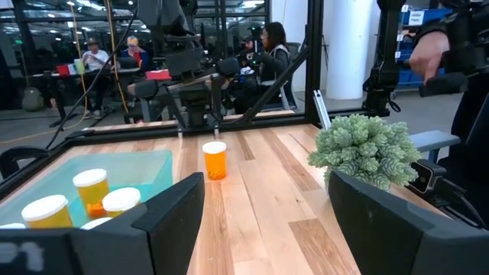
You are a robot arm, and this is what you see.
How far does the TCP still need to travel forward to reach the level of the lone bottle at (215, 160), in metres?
0.336 metres.
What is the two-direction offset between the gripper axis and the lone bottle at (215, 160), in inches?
2.8 inches left, 5.6 inches down.
